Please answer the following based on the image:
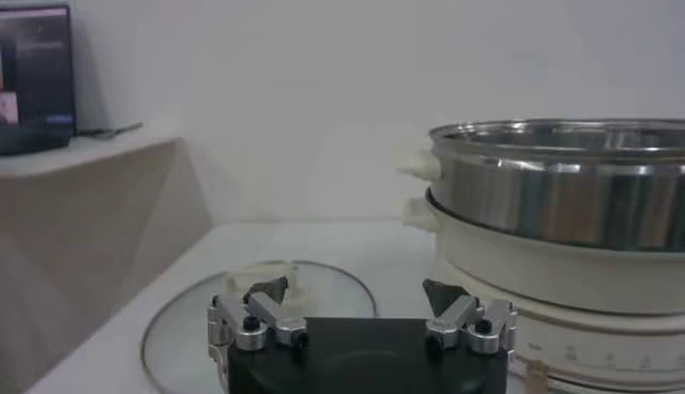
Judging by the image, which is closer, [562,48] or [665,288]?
[665,288]

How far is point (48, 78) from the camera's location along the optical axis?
69.1 centimetres

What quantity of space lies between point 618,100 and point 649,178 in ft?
1.70

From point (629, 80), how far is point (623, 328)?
56.0cm

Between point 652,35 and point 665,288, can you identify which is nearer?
point 665,288

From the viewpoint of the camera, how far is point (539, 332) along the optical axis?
30.6 centimetres

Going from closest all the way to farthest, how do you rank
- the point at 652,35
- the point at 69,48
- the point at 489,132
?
the point at 489,132 → the point at 652,35 → the point at 69,48

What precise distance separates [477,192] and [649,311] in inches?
6.08

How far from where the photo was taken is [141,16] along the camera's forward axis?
2.268ft

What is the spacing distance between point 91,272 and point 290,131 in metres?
0.43

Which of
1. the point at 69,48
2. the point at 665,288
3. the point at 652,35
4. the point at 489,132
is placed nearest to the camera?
the point at 665,288

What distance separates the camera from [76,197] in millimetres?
551

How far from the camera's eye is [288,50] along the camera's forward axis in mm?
688

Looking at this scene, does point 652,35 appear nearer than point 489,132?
No

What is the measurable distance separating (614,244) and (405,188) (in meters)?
0.49

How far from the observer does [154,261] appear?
74.9cm

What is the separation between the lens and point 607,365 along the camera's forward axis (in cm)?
28.9

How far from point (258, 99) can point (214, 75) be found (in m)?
0.10

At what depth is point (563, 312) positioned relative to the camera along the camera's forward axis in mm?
292

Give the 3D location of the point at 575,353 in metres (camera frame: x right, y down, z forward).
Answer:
(0.196, 0.132, 0.296)

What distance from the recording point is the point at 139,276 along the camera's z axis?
2.306ft

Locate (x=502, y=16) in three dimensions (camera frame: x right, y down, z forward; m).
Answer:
(0.289, -0.332, 0.638)

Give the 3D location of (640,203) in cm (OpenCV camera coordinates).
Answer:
(21.3, 0.4, 25.0)
